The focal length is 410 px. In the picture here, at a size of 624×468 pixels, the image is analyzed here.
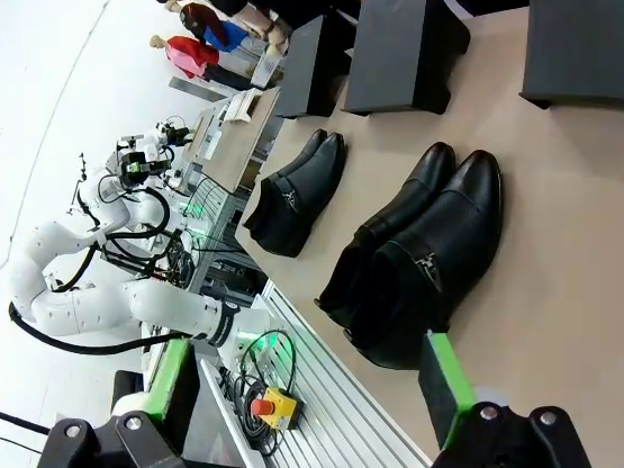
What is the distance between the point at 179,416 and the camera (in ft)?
0.41

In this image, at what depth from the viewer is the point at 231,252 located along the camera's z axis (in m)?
2.09

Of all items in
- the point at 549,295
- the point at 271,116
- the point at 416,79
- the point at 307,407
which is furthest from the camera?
the point at 271,116

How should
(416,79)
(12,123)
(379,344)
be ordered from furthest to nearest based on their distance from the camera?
(12,123) → (416,79) → (379,344)

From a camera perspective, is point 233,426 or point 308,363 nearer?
point 308,363

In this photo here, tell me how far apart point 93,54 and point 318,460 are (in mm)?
4378

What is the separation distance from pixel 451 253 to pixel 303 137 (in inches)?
27.41

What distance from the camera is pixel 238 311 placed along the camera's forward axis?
108.0 centimetres

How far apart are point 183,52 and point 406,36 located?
3.76 m

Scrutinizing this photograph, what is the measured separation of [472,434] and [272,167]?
109.9 cm

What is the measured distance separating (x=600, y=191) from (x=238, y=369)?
0.96 meters

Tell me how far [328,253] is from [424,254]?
32.8 cm

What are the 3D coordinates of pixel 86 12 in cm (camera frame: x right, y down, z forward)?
(-239.9, -239.0, 344.5)

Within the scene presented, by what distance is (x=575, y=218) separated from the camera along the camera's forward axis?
0.34 metres

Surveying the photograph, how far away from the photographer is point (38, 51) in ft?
10.81

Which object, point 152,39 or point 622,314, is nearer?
point 622,314

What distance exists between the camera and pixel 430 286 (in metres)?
0.41

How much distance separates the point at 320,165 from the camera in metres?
0.79

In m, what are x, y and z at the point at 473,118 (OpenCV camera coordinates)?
(0.225, -0.159, 0.519)

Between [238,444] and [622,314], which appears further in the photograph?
[238,444]

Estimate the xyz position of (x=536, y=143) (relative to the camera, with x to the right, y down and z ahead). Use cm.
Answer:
(26.0, -10.4, 41.3)

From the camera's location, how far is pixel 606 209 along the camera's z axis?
1.033ft

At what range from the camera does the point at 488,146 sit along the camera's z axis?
48.0cm
